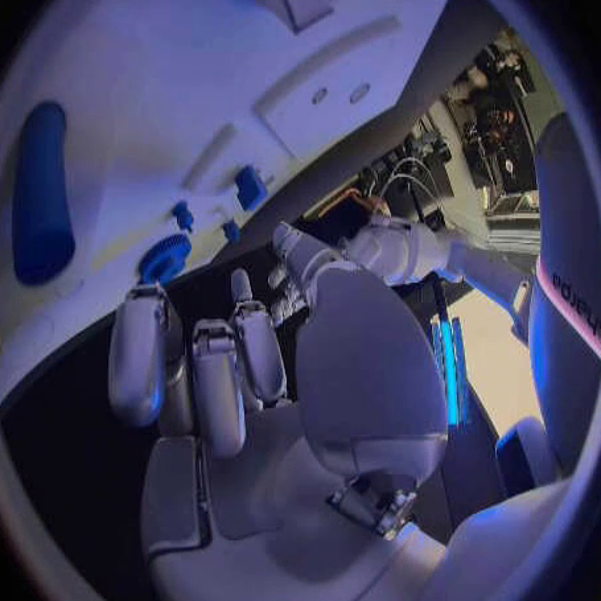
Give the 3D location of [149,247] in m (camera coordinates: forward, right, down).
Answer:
(0.126, -0.140, -0.040)

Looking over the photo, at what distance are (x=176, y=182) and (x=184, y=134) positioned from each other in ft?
0.120

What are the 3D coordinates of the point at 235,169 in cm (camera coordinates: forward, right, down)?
(12.5, -5.2, -8.7)

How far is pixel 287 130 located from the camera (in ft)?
0.386

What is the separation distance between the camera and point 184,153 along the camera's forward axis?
0.259ft

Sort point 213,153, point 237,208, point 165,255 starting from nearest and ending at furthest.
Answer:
point 213,153
point 165,255
point 237,208

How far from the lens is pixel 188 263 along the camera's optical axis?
0.240m

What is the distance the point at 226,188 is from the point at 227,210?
63 mm

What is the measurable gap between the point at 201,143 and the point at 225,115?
2.0cm

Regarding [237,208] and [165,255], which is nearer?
[165,255]

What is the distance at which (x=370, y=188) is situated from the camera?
1.199 meters

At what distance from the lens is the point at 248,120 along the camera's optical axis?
0.306ft

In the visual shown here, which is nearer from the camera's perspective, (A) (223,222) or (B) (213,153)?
(B) (213,153)

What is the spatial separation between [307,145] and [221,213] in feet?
0.384

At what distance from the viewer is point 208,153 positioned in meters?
0.094

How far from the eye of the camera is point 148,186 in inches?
2.99

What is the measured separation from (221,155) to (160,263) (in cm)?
11.0

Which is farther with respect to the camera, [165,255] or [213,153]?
[165,255]

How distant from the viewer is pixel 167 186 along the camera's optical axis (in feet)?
0.295

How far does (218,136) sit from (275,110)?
0.039 m

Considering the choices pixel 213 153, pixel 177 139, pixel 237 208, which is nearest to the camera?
pixel 177 139

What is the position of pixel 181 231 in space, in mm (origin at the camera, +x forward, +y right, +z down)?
(154, -123, -58)

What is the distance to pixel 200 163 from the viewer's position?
0.314 feet
